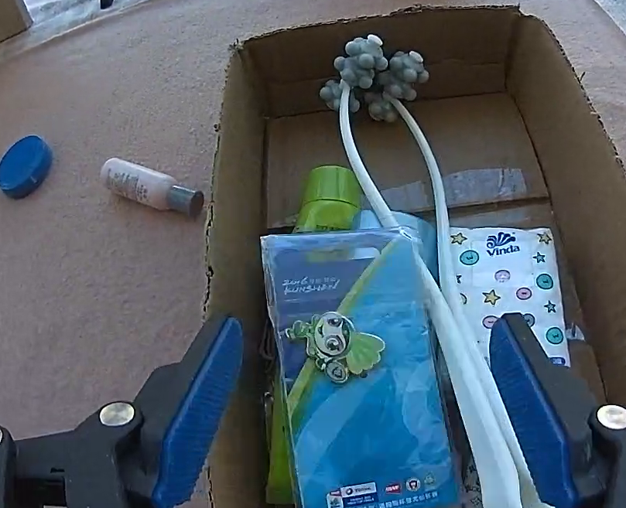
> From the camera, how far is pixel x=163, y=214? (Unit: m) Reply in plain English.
The depth of pixel x=163, y=214 is 0.276 m.
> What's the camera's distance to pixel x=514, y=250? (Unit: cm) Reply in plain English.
Pixel x=514, y=250 is at a depth of 19.7 cm.
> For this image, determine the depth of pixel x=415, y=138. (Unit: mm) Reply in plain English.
From the lens, pixel x=415, y=138 is about 245 mm away.
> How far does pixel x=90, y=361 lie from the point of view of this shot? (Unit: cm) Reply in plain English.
Seen from the camera, pixel x=90, y=361 lies at a depth of 24.4 cm.
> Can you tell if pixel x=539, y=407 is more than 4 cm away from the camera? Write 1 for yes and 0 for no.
1
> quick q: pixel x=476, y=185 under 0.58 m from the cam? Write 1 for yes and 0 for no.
1
